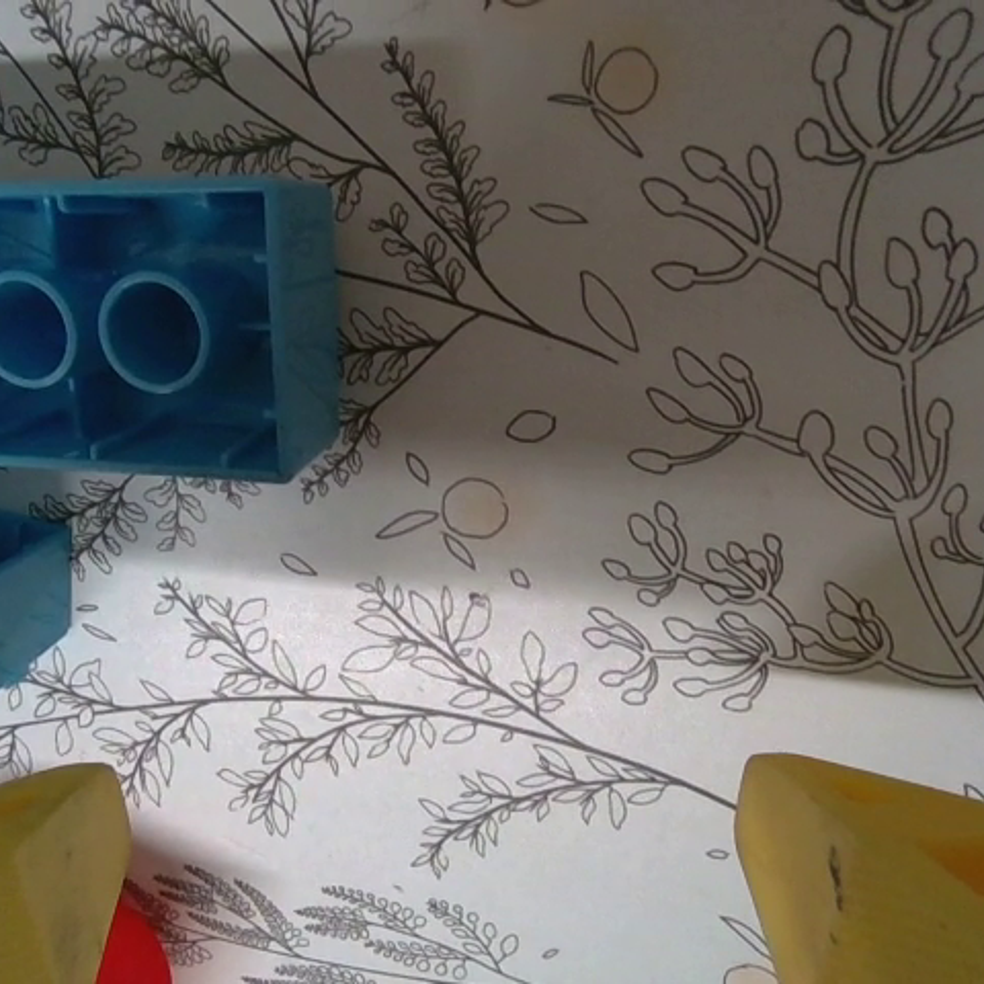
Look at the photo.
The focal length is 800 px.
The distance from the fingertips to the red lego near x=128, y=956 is 7.6 centimeters.
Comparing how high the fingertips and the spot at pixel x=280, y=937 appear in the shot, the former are higher.
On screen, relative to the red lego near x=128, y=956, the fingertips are higher.
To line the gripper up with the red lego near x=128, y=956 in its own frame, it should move 5.0 centimeters left and 5.4 centimeters down.
